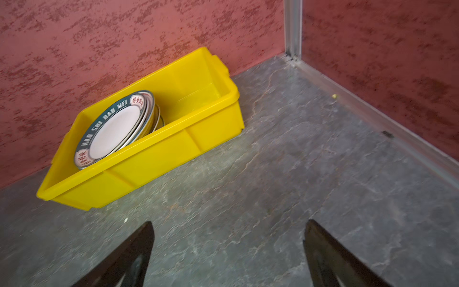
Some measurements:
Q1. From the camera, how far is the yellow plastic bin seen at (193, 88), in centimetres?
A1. ~45.6 cm

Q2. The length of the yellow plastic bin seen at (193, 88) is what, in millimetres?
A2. ~356 mm

